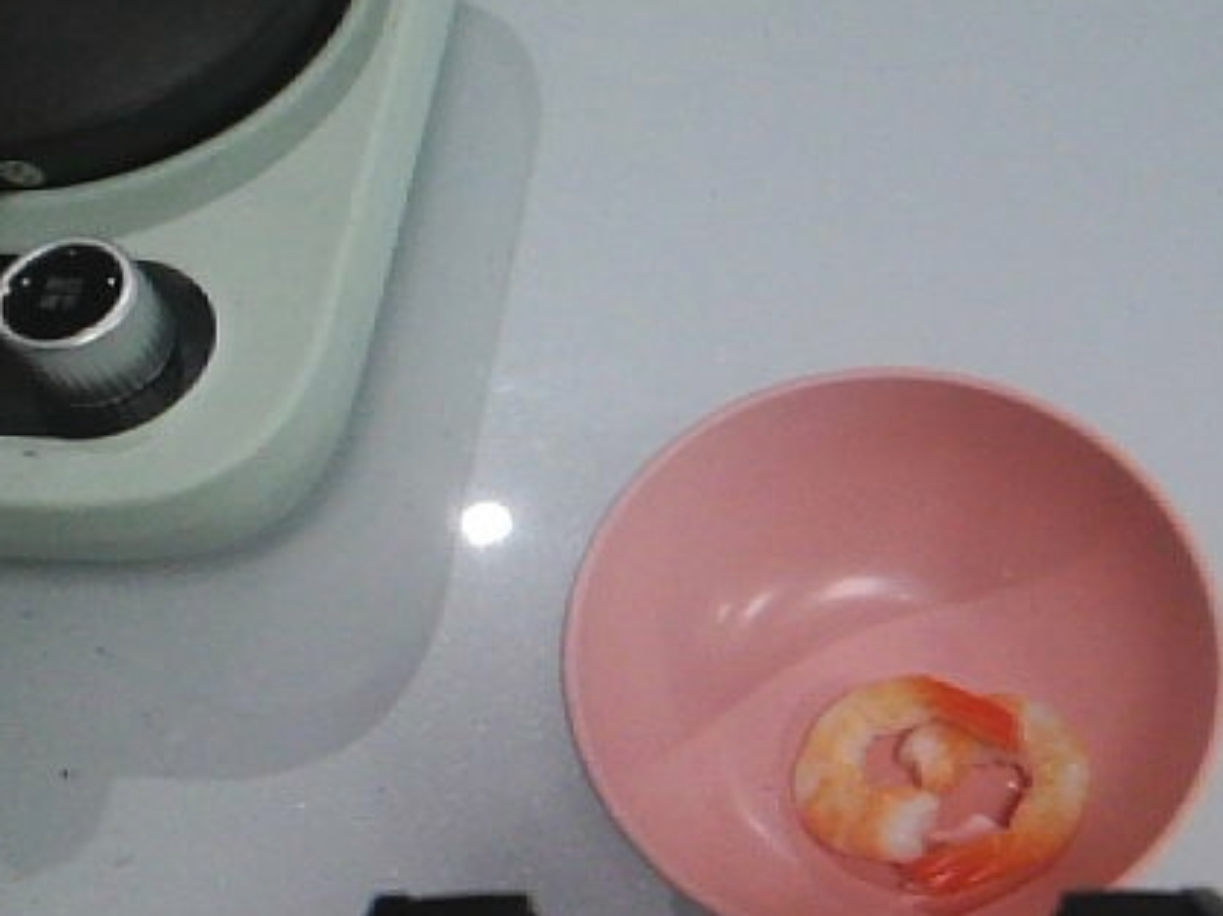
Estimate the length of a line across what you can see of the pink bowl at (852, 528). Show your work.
Physical size: about 13.2 cm
Opposite edges: (634, 841), (1150, 487)
Apparent size = sqrt((1150 - 634)^2 + (841 - 487)^2) = 626 px
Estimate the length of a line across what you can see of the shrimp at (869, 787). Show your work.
Physical size: about 4.7 cm
Opposite edges: (823, 844), (954, 686)
Apparent size = sqrt((954 - 823)^2 + (844 - 686)^2) = 205 px
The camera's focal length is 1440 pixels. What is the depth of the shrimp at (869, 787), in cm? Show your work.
Distance = focal length * physical size / apparent size = 1440 * 4.7 / 205 = 33.0 cm
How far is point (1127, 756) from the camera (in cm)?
31.1
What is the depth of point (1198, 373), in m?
0.395
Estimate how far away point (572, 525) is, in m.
0.378
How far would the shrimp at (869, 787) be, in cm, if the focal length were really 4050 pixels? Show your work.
Distance = focal length * physical size / apparent size = 4050 * 4.7 / 205 = 92.9 cm
